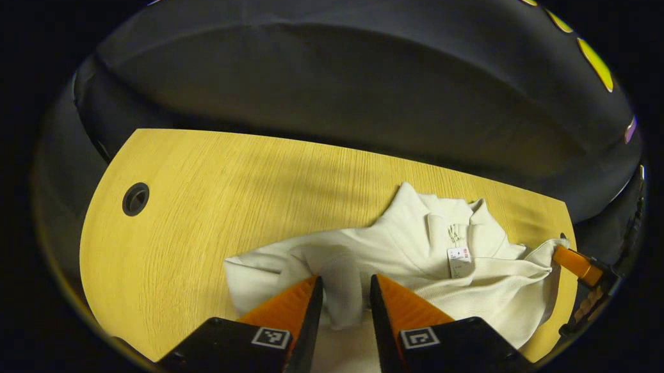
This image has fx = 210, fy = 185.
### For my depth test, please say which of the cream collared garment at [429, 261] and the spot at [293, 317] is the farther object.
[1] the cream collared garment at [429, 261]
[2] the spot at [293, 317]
1

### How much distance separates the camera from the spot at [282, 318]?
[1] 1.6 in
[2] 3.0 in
2

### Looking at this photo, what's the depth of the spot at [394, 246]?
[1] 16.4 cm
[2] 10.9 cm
1

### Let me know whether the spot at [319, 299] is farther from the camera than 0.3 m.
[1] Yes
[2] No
2

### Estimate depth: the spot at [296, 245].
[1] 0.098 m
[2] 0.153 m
2

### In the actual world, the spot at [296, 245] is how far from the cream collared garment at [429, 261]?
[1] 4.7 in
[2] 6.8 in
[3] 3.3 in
1

